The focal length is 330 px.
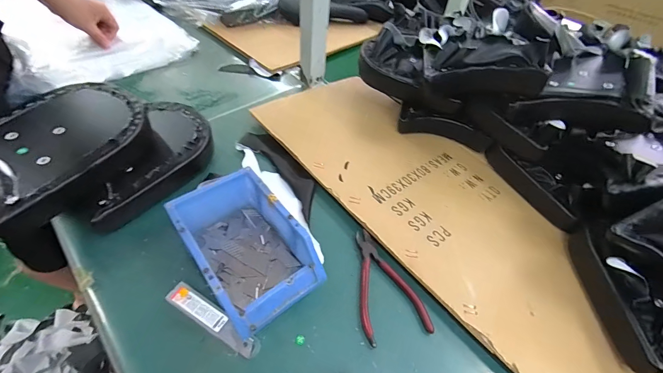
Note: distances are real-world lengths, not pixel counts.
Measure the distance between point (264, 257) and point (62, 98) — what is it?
37.8 centimetres

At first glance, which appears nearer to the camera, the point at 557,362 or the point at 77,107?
the point at 557,362

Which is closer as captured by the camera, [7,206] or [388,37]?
[7,206]

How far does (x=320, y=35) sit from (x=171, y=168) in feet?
1.275

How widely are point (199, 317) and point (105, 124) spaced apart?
0.300 metres

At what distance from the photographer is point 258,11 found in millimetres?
878

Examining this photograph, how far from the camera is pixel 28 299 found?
107.6 cm

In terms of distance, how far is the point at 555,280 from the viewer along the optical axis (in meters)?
0.437

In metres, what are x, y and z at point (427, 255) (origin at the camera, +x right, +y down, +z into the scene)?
(0.133, 0.095, 0.446)

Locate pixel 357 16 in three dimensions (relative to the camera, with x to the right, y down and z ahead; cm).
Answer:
(7.8, -50.6, 95.7)

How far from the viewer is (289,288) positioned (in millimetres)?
383

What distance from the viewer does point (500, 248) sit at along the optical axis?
1.544ft

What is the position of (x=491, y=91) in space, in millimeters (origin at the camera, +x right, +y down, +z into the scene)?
(260, -154, 519)

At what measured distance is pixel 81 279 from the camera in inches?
16.00

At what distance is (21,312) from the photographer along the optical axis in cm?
106.3

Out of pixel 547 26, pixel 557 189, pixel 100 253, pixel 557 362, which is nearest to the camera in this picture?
pixel 557 362

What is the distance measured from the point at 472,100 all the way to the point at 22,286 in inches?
56.48

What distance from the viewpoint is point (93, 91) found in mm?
491

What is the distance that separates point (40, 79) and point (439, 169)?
0.788 meters

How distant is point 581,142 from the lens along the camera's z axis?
1.709 feet

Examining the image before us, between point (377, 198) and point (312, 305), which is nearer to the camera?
point (312, 305)

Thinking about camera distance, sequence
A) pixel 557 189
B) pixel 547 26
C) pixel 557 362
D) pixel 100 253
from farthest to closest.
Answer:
pixel 547 26
pixel 557 189
pixel 100 253
pixel 557 362

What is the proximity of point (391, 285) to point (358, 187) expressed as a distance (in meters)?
0.160
